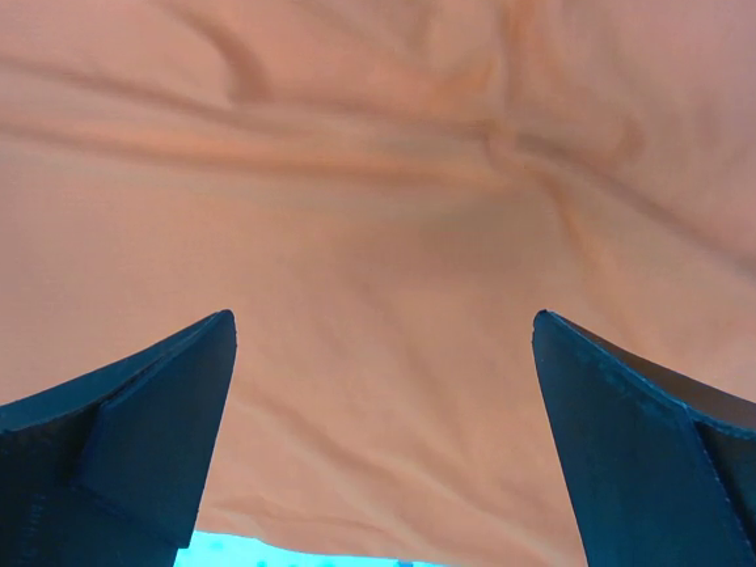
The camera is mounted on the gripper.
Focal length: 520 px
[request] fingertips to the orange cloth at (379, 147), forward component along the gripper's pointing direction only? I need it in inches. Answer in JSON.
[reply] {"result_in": 3.8}
